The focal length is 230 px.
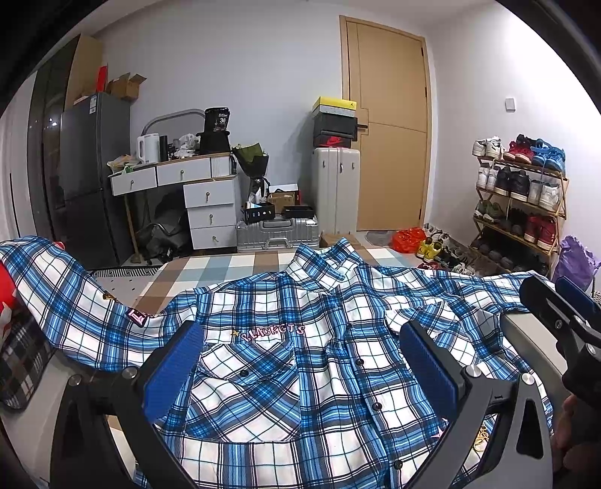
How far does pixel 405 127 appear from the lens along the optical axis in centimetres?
142.2

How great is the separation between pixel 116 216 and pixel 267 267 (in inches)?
48.92

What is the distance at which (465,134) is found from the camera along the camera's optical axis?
1167mm

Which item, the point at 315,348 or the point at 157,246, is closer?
the point at 315,348

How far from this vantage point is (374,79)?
124.4 cm

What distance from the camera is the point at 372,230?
1782 mm

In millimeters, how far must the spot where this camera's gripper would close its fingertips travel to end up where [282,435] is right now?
126

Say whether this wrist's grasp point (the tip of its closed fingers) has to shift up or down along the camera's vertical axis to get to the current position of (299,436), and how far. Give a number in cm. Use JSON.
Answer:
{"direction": "down", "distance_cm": 12.1}

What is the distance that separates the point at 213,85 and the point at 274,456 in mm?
1692

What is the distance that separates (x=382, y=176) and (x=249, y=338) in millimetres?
1628

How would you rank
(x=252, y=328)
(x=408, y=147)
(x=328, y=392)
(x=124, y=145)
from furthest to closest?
1. (x=408, y=147)
2. (x=124, y=145)
3. (x=252, y=328)
4. (x=328, y=392)

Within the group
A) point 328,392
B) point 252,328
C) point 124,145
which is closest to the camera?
point 328,392

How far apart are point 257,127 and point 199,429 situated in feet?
4.993

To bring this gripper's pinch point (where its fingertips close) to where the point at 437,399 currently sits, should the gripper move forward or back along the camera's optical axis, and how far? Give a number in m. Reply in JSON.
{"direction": "back", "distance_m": 0.066}

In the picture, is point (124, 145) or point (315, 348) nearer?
point (315, 348)

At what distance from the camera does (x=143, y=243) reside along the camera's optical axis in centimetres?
121.4

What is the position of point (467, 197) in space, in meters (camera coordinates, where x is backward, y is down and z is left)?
(-1.282, -0.409, -1.174)

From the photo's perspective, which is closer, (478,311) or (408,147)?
(478,311)

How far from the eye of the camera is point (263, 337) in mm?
275

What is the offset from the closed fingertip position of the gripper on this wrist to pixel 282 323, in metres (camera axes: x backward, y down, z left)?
(-0.166, 0.053, 0.022)

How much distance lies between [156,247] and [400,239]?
1.556 metres

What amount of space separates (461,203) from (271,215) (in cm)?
133.8

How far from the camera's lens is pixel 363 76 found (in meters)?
1.231

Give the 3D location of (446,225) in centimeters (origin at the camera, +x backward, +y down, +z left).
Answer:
(-154.6, -24.2, -114.5)

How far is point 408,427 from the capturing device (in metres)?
0.155

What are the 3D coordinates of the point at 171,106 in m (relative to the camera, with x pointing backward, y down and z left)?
(-1.133, -0.986, 0.841)

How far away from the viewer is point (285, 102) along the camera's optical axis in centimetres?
126.2
